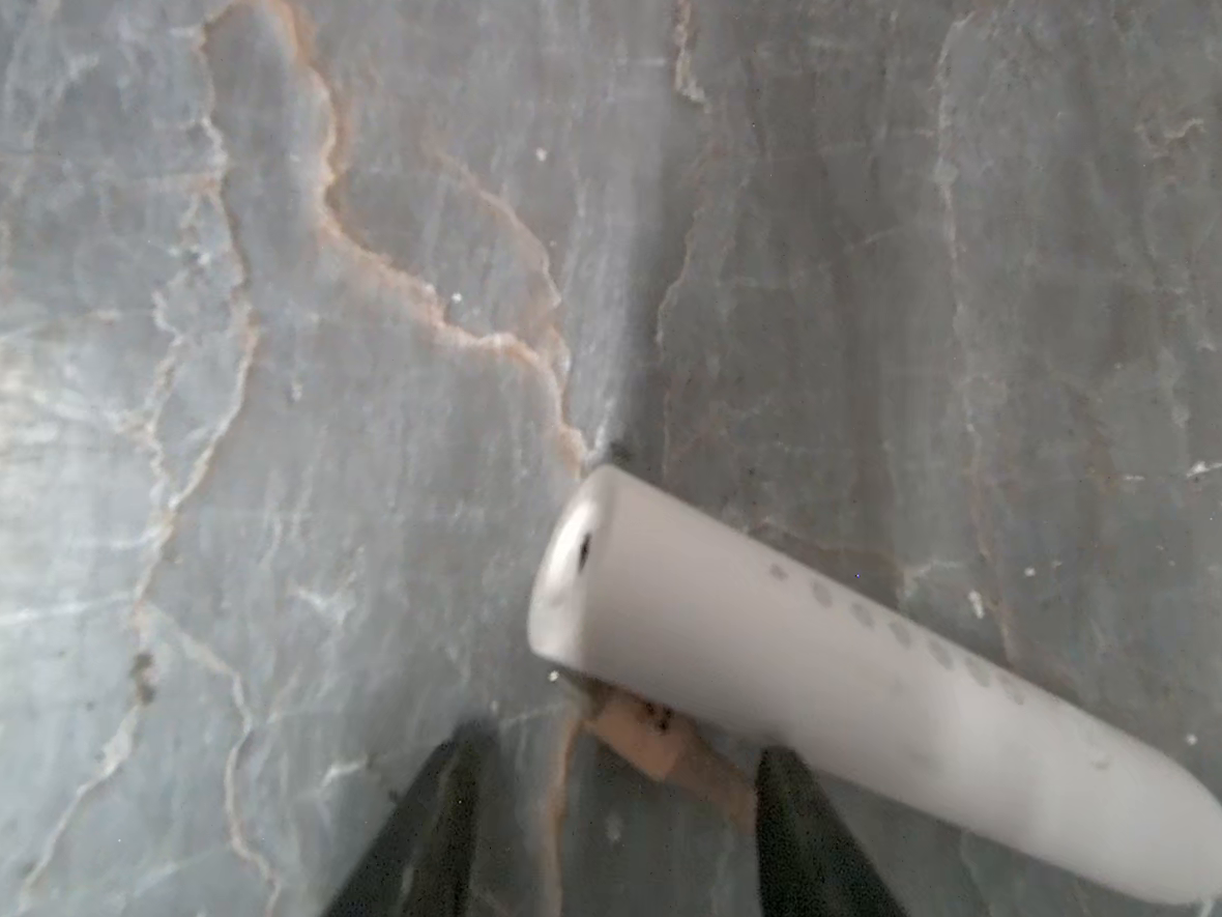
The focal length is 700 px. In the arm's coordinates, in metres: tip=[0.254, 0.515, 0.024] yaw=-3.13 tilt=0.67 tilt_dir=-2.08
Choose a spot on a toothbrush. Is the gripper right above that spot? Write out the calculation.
Toothbrush: at (832, 696)
Spot straight below the gripper: (627, 774)
Gap right in the picture ≈ 0.021 m
Gap up in the picture ≈ 0.013 m
Picture right, in the arm's axes = (cos(yaw), sin(yaw)) = (cos(-3.13), sin(-3.13)) = (-1.000, -0.012)
Picture up, in the arm's axes = (-sin(yaw), cos(yaw)) = (0.012, -1.000)
Move = gap right × picture right + gap up × picture up = 0.021 × (-1.000, -0.012) + 0.013 × (0.012, -1.000) = (-0.021, -0.013) m
Target = tip + move = (0.254, 0.515) + (-0.021, -0.013) = (0.233, 0.502) m
Length of the move = √((-0.021)² + (-0.013)²) = 0.025 m
Lined up (within 0.02 m)? 0.025 ≥ 0.02, so no
